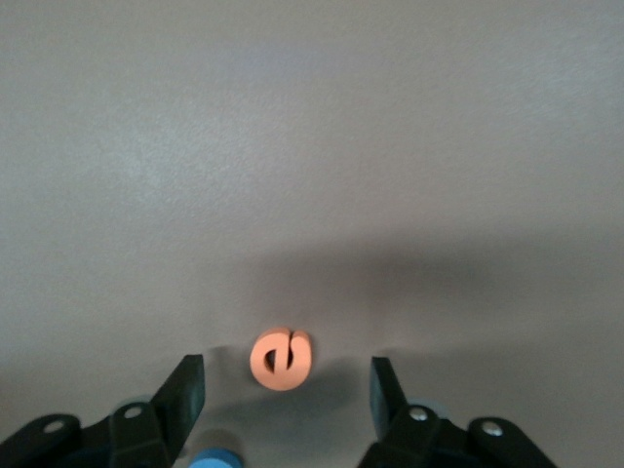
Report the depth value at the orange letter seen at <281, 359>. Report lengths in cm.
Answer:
Somewhere near 16.1 centimeters.
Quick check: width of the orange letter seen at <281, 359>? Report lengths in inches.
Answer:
I'd say 1.1 inches.
